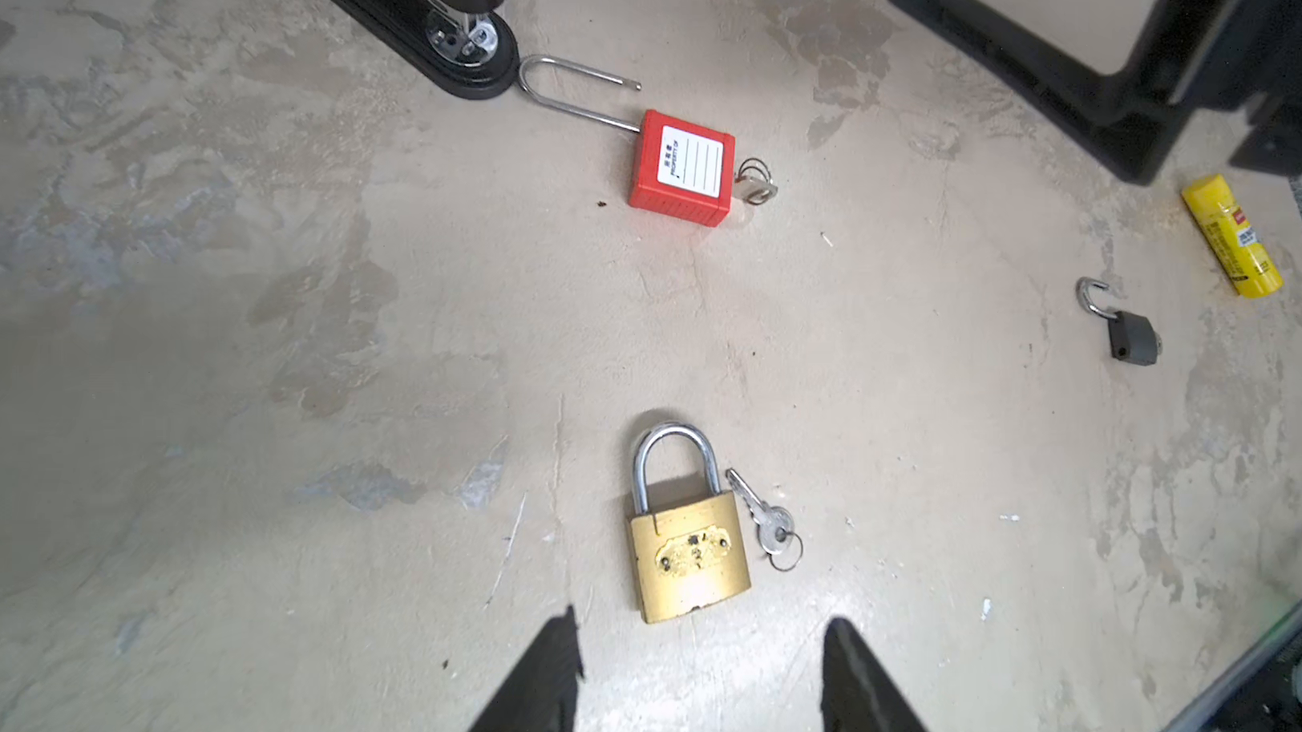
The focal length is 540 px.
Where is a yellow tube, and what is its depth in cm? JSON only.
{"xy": [1208, 196], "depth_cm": 42.0}
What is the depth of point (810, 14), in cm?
32.3
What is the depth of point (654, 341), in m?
0.249
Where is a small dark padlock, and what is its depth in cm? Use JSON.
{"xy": [1134, 341], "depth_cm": 36.1}
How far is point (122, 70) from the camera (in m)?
0.194
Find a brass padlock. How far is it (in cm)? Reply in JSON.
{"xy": [690, 551], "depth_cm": 22.0}
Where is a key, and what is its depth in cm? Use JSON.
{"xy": [775, 524], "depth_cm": 25.4}
